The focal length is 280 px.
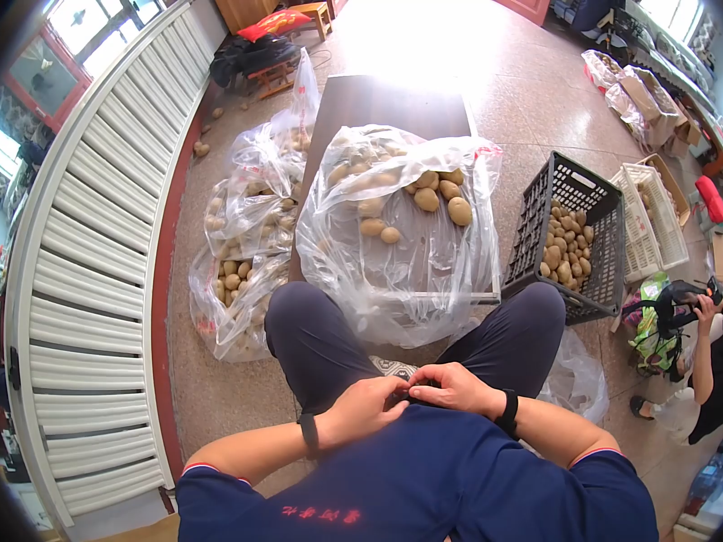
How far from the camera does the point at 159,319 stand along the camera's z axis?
0.856 meters

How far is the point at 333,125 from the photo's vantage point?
0.800 m

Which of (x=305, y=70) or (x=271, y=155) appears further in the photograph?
(x=271, y=155)

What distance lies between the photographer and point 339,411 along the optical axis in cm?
35.4

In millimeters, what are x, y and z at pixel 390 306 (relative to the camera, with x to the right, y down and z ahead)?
(67, 84, 644)

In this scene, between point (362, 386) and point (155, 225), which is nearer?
point (362, 386)

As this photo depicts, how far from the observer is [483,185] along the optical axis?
679 mm

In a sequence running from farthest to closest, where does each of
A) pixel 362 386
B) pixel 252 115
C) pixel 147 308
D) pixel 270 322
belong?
pixel 252 115 > pixel 147 308 > pixel 270 322 > pixel 362 386

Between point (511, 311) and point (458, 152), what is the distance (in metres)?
0.363

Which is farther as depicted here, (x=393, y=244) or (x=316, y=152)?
(x=316, y=152)

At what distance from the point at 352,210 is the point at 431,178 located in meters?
0.216

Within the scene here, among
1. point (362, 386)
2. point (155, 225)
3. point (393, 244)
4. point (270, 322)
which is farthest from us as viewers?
point (155, 225)

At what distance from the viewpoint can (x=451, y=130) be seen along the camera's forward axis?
752mm

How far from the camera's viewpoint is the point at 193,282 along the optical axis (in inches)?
35.95

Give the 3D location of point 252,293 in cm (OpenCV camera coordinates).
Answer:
(-33.7, 6.9, 80.7)

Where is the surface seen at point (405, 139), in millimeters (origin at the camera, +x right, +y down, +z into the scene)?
(116, -357, 684)

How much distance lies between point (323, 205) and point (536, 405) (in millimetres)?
568

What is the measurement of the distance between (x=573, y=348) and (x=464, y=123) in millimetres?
852

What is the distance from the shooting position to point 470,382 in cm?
35.7

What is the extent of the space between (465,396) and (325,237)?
470mm

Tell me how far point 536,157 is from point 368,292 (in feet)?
3.295

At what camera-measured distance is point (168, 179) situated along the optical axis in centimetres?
90.1

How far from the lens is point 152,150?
32.57 inches
